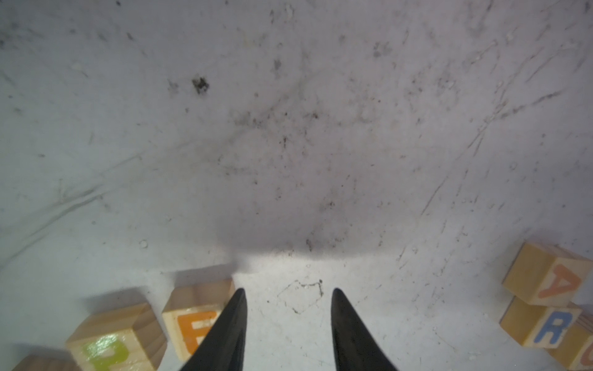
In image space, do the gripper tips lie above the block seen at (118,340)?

yes

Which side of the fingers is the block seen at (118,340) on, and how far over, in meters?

0.080m to the left

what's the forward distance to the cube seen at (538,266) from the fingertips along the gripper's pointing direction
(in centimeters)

2.3cm

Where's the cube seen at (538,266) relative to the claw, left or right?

right

